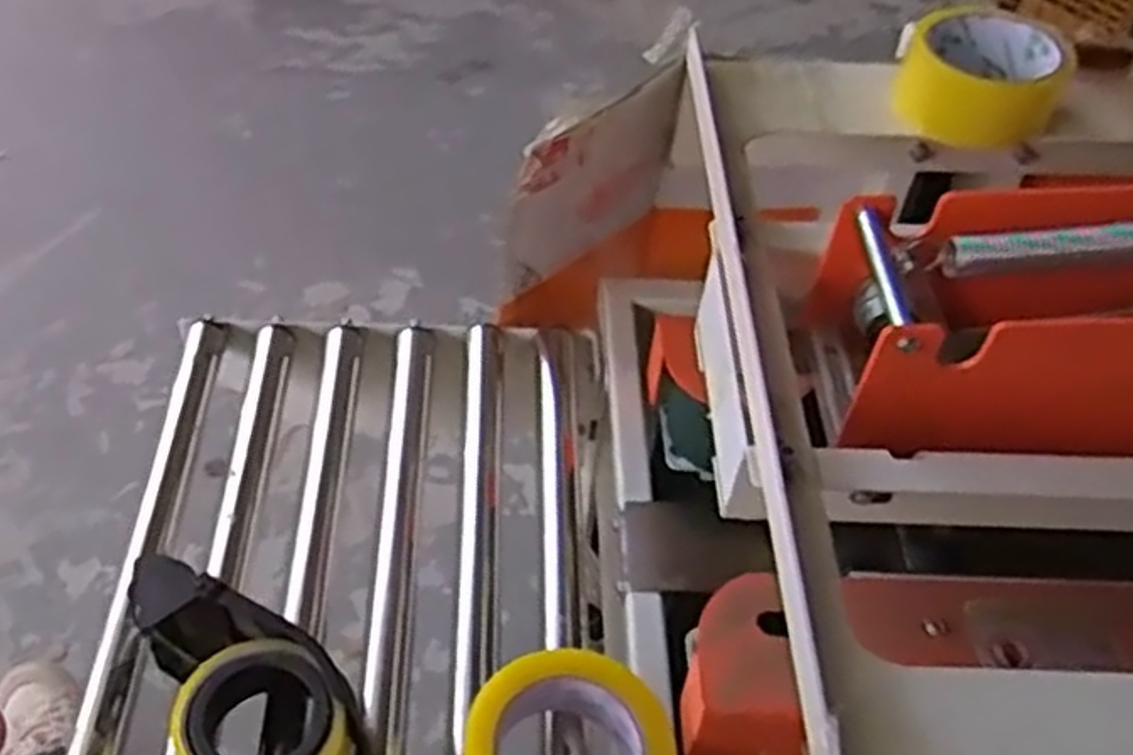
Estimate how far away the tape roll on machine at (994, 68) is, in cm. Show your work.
Endpoints: (894, 74), (1075, 74)
Real span ≈ 11.3 cm
Span in pixels = 1075 - 894 = 181 px
Focal length ≈ 1080 px
Distance = focal length × real span / span in pixels = 1080 × 11.3 / 181 = 67.4 cm
